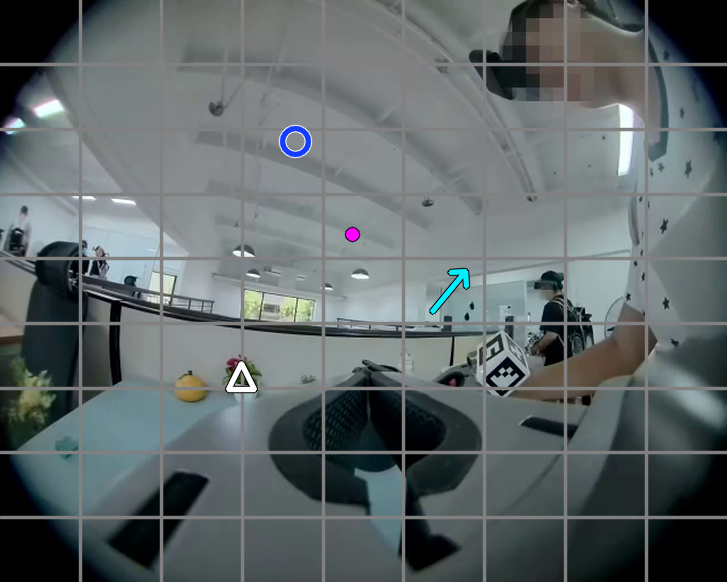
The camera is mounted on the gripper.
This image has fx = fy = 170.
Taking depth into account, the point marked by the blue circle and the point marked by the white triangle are 3.38 metres apart.
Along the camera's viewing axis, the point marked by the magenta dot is 4.66 metres out.
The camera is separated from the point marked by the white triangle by 0.43 metres.
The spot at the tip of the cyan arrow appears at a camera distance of 3.74 metres.
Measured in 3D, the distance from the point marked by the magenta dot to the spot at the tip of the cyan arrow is 3.07 metres.
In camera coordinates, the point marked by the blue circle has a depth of 2.24 metres.
